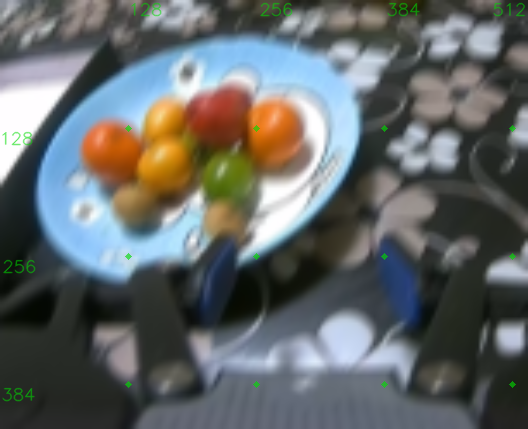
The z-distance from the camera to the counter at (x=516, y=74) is 302 millimetres.
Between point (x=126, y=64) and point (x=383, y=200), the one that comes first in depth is point (x=383, y=200).
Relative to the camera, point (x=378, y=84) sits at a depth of 322 millimetres.
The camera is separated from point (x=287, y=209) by 254 millimetres.
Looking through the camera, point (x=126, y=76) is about 330 millimetres away.
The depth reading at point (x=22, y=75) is 412 millimetres.
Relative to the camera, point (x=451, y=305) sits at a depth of 78 millimetres.
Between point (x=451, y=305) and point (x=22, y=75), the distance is 463 millimetres.
